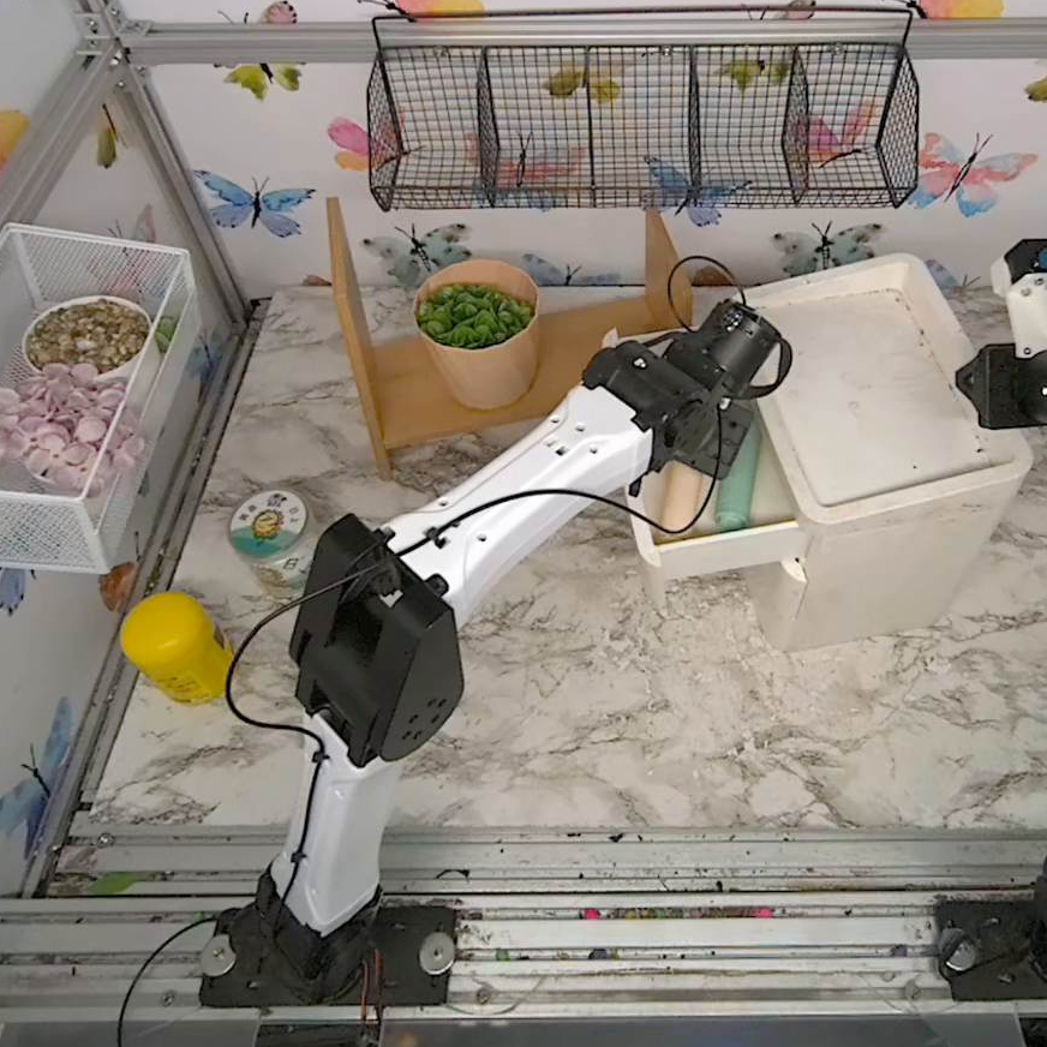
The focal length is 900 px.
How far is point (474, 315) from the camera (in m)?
0.940
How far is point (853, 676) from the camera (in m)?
0.911
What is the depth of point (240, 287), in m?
1.234
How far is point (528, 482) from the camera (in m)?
0.547
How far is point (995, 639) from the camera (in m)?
0.937
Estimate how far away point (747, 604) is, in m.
0.954
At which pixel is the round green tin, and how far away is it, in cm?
(268, 522), 92.4 cm
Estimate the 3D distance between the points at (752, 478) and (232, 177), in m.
0.745
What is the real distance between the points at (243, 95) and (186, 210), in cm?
17.0
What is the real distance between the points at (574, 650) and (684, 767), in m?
0.158
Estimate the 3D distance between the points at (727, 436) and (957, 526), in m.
0.207
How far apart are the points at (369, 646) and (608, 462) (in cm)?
18.0
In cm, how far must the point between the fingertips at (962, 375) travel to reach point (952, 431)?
5.4
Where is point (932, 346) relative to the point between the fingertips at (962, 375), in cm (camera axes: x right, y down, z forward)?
-1.0, -2.8, 4.8
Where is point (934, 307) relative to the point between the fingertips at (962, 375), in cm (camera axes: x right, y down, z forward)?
-1.0, -6.4, 4.3
